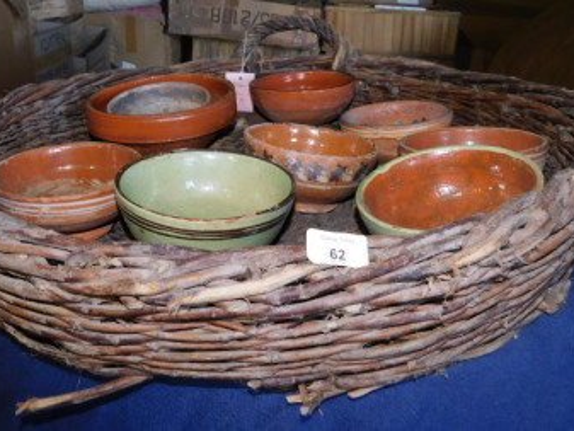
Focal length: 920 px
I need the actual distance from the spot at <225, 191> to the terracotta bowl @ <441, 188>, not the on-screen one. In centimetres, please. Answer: roughly 24.1 centimetres
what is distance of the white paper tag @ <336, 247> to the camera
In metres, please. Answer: roughly 0.721 metres
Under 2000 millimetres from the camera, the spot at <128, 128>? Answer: yes
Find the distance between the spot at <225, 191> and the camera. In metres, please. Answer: roughly 1.025 metres
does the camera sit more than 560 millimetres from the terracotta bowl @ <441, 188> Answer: yes
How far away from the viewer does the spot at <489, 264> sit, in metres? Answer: roughly 0.746 metres
